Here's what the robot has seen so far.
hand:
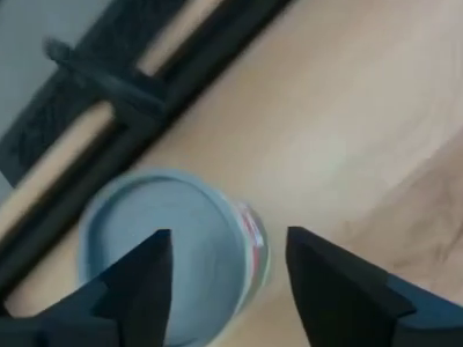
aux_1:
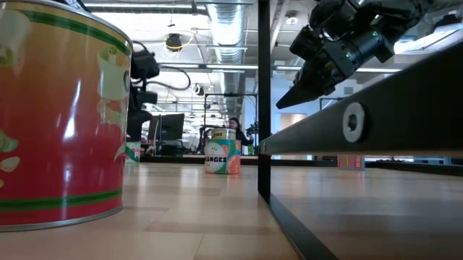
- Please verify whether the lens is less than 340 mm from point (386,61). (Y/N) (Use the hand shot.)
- Y
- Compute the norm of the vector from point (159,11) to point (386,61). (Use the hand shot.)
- 120 mm
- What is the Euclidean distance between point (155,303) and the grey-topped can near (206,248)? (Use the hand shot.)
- 54 mm
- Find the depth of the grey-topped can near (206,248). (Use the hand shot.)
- 133 mm
